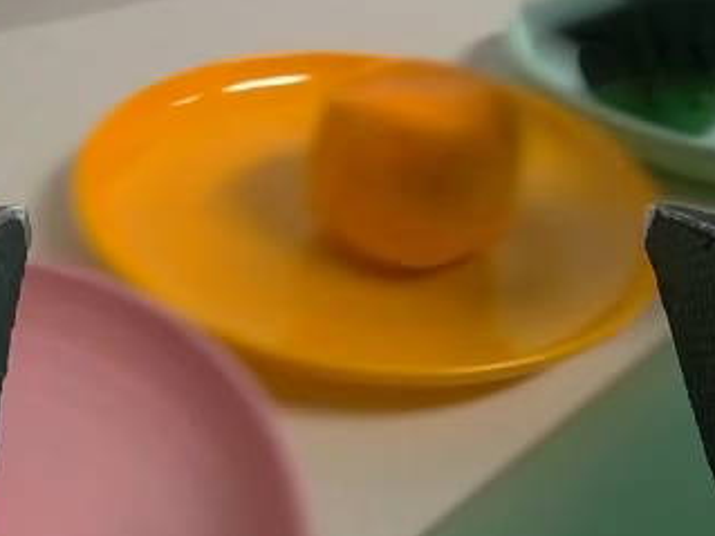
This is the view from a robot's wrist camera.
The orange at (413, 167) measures 66 mm across.
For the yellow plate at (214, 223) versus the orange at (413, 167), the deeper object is the yellow plate.
